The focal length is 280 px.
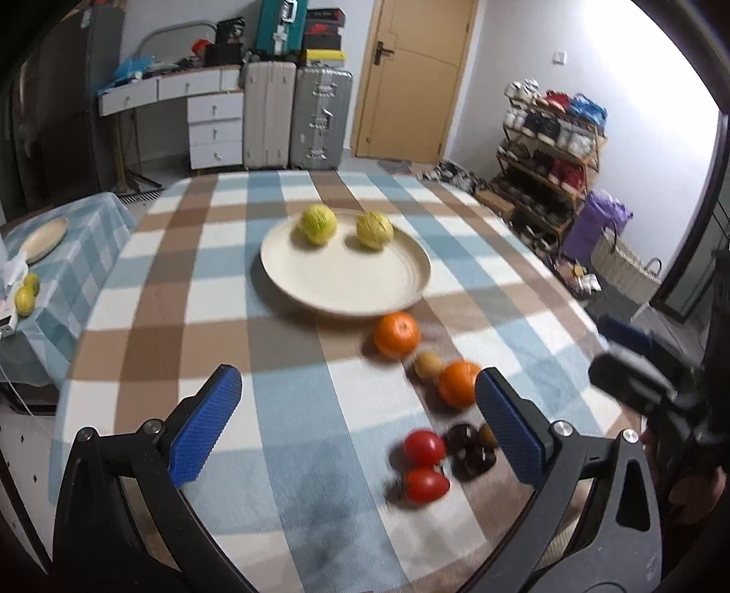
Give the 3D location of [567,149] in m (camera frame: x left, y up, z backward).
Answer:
(-1.122, 0.730, -1.058)

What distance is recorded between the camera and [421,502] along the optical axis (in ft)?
0.461

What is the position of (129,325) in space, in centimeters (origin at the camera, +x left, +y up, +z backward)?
(23.5, -4.1, -21.6)

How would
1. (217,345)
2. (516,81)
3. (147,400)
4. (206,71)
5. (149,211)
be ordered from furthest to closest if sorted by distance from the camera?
1. (516,81)
2. (206,71)
3. (149,211)
4. (217,345)
5. (147,400)

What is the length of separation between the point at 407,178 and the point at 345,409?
57.7 cm

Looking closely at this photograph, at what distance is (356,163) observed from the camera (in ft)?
6.889

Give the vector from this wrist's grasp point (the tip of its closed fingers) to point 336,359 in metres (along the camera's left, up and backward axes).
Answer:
(0.019, -0.029, -0.109)

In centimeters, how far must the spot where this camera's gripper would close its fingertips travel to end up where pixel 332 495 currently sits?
11.1

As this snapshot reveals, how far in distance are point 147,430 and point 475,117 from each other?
8.863ft

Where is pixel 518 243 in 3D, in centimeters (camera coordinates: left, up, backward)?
(-31.2, 8.2, -48.2)

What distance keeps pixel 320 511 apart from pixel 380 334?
151 millimetres

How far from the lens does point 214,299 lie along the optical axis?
0.266m

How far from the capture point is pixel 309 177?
1.806 feet

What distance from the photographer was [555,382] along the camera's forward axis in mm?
244

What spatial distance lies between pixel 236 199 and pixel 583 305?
103.4cm

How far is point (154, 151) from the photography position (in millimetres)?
1542

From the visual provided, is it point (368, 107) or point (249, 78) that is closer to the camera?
point (249, 78)

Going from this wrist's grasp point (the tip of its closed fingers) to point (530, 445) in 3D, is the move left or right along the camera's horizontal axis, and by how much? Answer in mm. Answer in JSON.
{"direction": "right", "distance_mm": 49}

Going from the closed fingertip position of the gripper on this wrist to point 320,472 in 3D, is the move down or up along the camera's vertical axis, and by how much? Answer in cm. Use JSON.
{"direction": "down", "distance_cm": 9.5}

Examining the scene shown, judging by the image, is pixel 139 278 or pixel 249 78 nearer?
pixel 139 278

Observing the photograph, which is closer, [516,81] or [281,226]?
[281,226]

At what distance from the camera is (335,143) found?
1.625 m

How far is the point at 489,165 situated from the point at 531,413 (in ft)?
7.895

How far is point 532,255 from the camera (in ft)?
1.511

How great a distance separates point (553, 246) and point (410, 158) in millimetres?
1570

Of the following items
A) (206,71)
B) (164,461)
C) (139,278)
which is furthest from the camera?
(206,71)

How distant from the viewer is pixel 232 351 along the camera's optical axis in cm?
22.5
